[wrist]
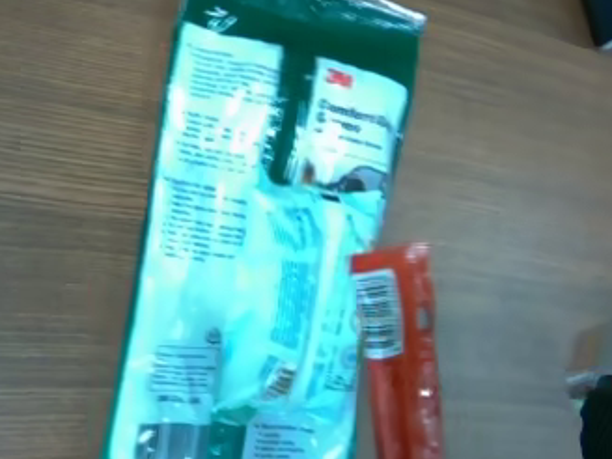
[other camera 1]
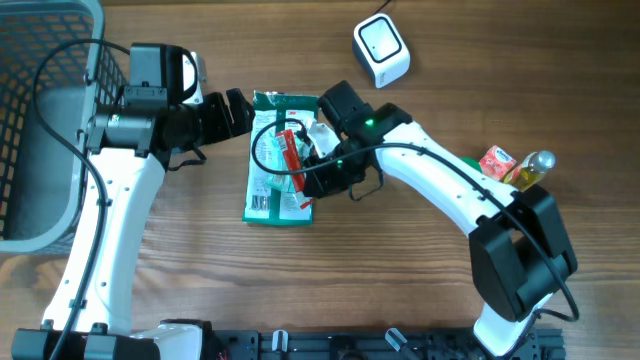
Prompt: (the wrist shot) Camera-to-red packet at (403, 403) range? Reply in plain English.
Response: About 24.0 cm.

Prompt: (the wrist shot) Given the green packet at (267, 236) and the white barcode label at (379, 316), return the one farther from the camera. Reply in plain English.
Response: The green packet is further away.

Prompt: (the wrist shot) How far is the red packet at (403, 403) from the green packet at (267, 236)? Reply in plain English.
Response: Looks like 9.4 cm.

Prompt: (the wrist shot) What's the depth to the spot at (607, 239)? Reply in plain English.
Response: Maybe 41.8 cm.

